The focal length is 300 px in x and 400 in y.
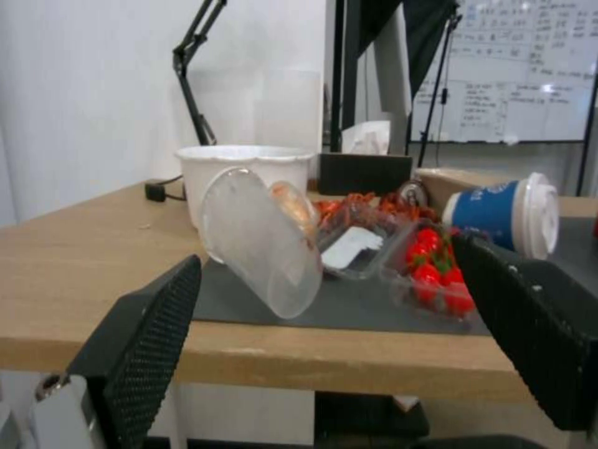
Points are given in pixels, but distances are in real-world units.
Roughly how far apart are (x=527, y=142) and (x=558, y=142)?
0.275 meters

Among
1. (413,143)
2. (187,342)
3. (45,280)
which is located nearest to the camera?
(187,342)

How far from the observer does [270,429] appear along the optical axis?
1021mm

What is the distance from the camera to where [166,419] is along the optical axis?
101.9 cm

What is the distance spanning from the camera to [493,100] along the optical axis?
248.2cm

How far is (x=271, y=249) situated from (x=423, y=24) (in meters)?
1.348

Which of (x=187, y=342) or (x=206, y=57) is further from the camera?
(x=206, y=57)

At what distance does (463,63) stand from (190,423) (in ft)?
8.710

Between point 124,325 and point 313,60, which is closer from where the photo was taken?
point 124,325

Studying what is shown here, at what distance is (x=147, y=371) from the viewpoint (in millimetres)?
81

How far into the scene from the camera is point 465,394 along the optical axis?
21.5cm

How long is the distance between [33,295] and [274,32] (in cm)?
68.4

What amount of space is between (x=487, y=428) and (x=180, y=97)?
1.408m

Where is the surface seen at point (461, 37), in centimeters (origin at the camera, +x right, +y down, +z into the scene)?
(129.4, -115.4, 237.7)

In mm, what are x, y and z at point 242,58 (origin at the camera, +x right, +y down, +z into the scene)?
(-149, -341, 795)

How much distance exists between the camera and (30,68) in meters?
0.810

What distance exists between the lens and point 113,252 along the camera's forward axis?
0.382 meters

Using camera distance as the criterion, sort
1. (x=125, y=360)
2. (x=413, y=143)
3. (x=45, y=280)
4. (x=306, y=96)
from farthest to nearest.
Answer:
(x=413, y=143), (x=306, y=96), (x=45, y=280), (x=125, y=360)

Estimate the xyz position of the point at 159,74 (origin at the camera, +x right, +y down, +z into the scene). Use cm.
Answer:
(-37.5, -31.5, 80.8)

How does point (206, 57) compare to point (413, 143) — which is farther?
point (413, 143)

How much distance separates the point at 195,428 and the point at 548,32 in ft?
10.453

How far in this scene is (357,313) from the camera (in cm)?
27.1

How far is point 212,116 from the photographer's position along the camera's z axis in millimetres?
826
